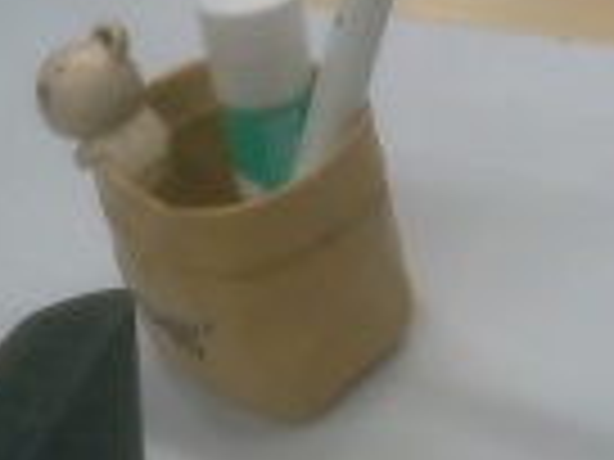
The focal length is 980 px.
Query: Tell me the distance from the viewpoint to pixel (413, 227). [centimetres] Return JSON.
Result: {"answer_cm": 33.2}
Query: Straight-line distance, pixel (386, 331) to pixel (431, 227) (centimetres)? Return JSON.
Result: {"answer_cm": 6.7}
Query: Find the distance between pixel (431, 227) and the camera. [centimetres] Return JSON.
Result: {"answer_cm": 33.0}
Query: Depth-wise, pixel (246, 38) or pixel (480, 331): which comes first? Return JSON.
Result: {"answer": "pixel (246, 38)"}
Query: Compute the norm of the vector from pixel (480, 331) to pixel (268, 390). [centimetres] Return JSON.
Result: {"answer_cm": 6.8}
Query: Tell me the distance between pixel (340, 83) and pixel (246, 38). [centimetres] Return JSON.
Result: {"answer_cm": 2.5}
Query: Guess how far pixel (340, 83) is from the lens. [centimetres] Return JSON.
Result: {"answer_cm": 23.8}
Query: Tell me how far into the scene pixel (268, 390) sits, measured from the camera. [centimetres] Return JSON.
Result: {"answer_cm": 26.2}
